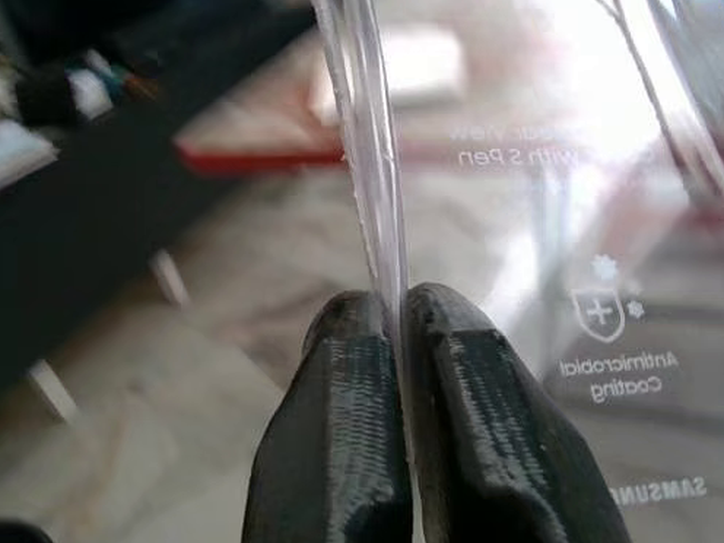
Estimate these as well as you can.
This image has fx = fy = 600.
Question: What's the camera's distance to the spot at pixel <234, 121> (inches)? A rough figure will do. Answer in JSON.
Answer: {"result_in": 19}

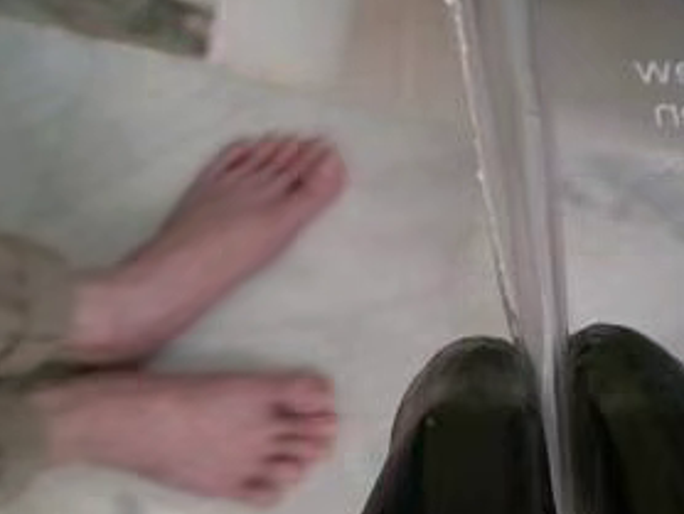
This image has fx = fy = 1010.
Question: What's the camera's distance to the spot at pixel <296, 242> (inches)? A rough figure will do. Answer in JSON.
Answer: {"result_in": 30}

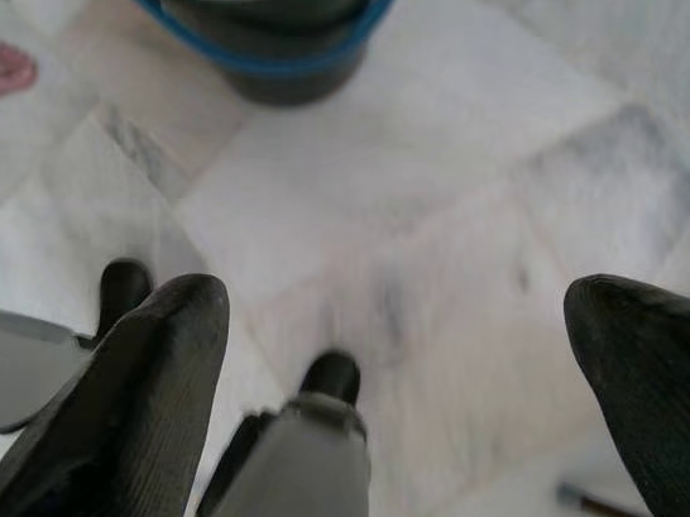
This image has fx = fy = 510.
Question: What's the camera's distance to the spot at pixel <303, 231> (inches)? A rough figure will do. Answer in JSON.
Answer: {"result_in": 26}

